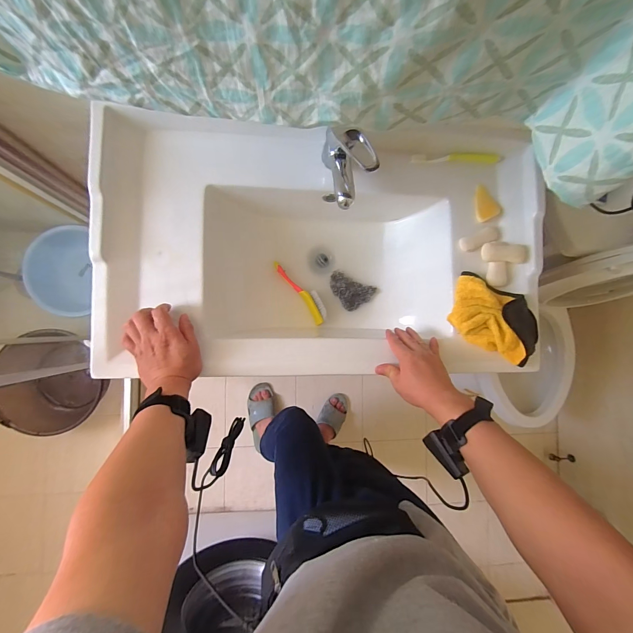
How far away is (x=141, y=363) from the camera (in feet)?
1.646

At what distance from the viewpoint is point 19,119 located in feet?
2.036

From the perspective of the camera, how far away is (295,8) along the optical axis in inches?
8.02

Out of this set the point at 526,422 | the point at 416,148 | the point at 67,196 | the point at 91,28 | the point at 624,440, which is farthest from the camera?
the point at 624,440

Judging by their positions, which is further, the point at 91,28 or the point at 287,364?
the point at 287,364

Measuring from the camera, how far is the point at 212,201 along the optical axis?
587 millimetres

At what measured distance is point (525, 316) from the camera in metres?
0.572

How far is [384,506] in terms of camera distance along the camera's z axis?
0.510 metres

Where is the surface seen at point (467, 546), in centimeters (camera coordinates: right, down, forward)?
(48.5, 73.8, 100.8)

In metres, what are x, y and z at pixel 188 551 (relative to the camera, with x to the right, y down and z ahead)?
(-0.423, 0.777, 1.035)

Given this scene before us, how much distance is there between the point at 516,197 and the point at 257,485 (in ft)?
4.469

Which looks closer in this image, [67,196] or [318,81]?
[318,81]

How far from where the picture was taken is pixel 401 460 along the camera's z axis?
4.493ft

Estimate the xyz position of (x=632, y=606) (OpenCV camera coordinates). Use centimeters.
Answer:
(24.2, 22.3, 24.1)

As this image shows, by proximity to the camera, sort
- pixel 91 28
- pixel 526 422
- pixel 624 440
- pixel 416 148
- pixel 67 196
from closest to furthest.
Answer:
pixel 91 28 < pixel 416 148 < pixel 67 196 < pixel 526 422 < pixel 624 440

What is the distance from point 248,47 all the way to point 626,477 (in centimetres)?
178.5

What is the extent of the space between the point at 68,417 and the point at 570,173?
5.706 ft

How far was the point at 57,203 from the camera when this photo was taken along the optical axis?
76.2 cm

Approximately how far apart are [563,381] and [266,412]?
3.780ft

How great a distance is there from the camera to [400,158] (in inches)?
24.20

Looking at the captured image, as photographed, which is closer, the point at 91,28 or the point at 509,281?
the point at 91,28

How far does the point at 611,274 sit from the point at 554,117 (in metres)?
0.716

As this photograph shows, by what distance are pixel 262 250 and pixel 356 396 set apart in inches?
37.41
